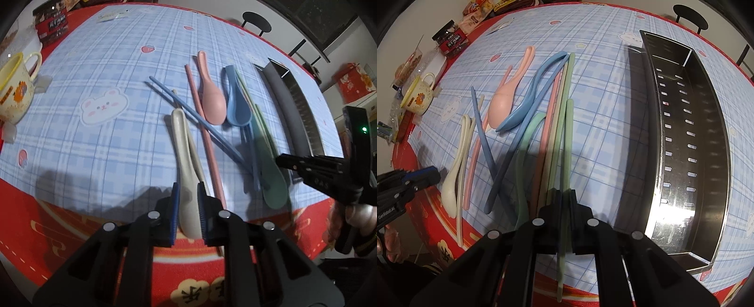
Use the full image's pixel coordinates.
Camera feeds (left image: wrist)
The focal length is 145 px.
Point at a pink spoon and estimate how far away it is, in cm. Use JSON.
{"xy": [211, 99], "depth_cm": 18.7}
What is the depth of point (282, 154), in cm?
19.5
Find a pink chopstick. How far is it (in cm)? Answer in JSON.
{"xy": [204, 132], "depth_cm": 18.1}
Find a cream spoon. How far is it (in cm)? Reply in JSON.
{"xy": [182, 151], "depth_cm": 16.1}
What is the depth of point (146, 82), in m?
0.184
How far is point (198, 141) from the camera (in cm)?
17.9
